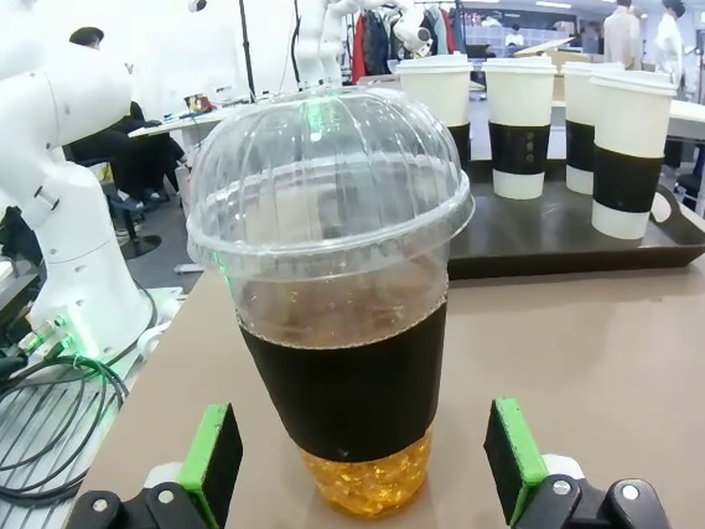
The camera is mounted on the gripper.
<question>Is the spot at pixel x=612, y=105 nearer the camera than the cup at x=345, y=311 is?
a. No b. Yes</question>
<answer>a.</answer>
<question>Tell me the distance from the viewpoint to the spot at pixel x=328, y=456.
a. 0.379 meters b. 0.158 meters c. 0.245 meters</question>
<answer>b.</answer>
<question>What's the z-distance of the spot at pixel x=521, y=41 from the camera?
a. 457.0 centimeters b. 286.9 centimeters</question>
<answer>a.</answer>
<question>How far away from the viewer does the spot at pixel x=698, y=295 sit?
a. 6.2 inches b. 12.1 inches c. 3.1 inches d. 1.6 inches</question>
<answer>b.</answer>
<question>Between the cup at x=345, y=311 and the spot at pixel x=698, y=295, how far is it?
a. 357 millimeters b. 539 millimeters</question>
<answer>a.</answer>
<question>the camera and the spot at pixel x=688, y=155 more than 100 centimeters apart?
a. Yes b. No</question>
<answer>a.</answer>
